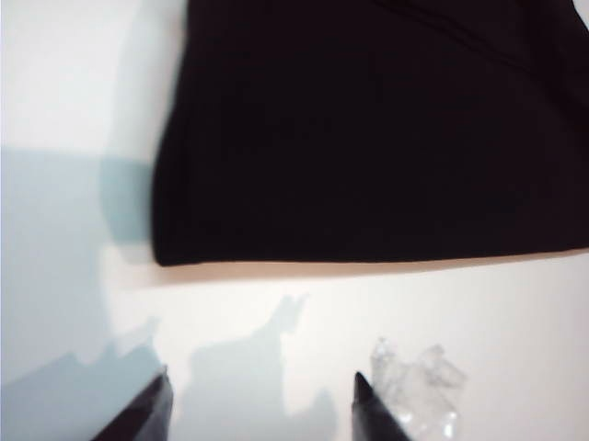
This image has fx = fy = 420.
Input: Pixel 357,53 is less than 30 cm from camera, true?
Output: Yes.
Input: Of the two, pixel 377,305 and pixel 107,344, which one is farther back? Reply in plain English.
Output: Between pixel 377,305 and pixel 107,344, the one lying at greater depth is pixel 377,305.
Input: Is distance camera to pixel 297,310 smaller than 33 cm?
Output: Yes.
